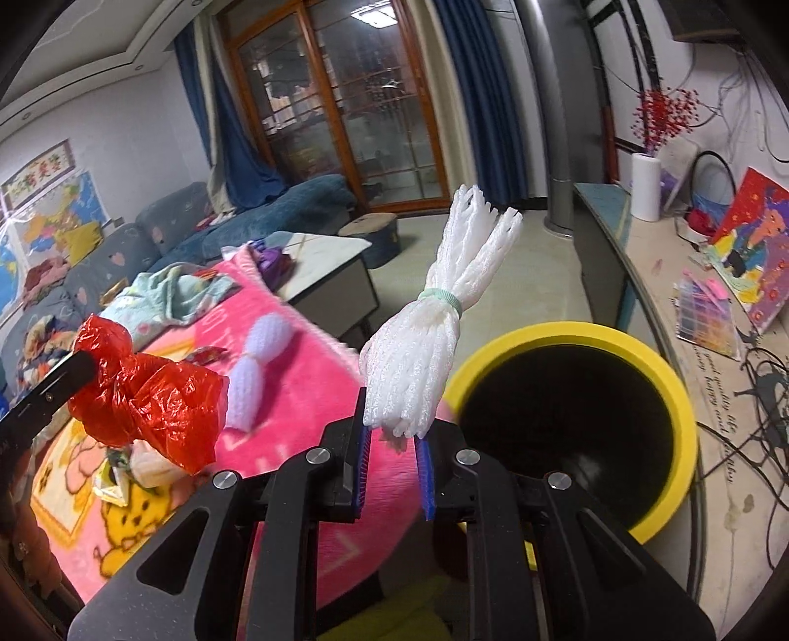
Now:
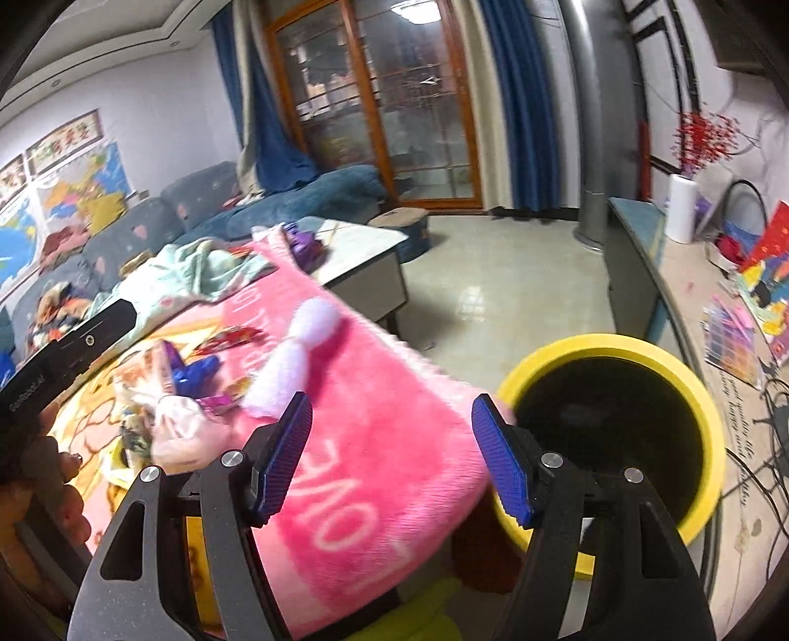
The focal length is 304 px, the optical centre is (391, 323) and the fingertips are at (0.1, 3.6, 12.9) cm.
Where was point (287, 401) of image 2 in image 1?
[244, 412]
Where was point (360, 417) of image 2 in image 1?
[309, 423]
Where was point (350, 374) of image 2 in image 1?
[302, 383]
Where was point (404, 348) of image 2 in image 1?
[351, 354]
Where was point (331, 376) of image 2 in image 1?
[285, 387]
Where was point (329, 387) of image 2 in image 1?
[283, 397]
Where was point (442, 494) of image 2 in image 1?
[381, 490]
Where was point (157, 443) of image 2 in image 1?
[134, 457]
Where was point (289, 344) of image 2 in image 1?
[245, 361]
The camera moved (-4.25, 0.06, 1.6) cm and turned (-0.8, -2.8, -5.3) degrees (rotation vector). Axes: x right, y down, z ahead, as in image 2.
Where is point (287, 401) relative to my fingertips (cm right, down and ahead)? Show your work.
Match in image 1: (244, 412)
Lens distortion: too large to triangulate
Depth ≈ 24.2 cm
Right of the camera ≈ -8.9 cm
Down from the camera ≈ 6.6 cm
From the fingertips = (right, down, depth) − fingertips = (-8.9, 6.6, 24.2) − (0.1, 3.6, 12.9) = (-9.0, 3.0, 11.3) cm
Is that point where the fingertips would close? no
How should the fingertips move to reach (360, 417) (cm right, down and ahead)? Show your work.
Match in image 1: (309, 423)
Lens distortion: too large to triangulate
Depth ≈ 23.9 cm
Right of the camera ≈ -2.5 cm
Down from the camera ≈ 7.7 cm
From the fingertips = (right, down, depth) − fingertips = (-2.5, 7.7, 23.9) − (0.1, 3.6, 12.9) = (-2.6, 4.1, 11.0) cm
Is that point where the fingertips would close? no
